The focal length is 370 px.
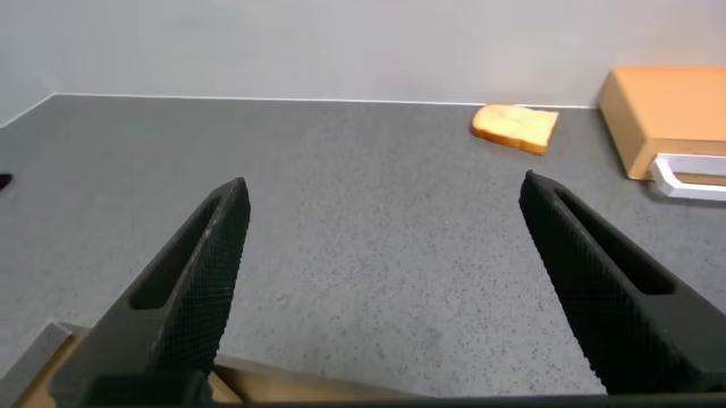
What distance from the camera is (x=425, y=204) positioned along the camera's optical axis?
1.805 feet

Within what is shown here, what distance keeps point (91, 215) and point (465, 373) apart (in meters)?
0.627

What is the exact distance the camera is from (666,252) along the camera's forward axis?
0.450 meters

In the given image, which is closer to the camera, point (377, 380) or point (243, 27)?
point (377, 380)

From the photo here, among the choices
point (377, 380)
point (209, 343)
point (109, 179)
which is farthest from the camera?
point (109, 179)

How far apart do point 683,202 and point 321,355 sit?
0.529 metres

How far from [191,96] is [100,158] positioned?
0.253 metres

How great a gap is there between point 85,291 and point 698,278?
0.773m

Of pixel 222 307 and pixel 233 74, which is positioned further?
pixel 233 74

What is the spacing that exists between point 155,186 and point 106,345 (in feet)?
2.185

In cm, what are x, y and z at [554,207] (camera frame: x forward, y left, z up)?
(10.1, -5.5, -0.1)

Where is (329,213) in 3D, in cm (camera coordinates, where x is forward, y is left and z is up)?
(55.8, 4.0, -1.7)

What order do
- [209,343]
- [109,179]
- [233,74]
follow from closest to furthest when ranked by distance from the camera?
[209,343] → [109,179] → [233,74]

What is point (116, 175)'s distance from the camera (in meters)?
0.687

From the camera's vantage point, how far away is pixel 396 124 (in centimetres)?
71.2

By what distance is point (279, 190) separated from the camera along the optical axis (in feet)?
1.990

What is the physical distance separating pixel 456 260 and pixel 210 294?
0.424 m

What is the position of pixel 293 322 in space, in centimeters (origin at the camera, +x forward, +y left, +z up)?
(43.6, 7.5, -14.3)

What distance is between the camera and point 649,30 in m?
0.583

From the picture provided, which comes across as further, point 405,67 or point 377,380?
point 405,67

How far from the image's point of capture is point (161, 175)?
671 millimetres

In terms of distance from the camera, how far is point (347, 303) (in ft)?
1.467

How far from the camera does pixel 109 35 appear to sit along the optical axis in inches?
32.37
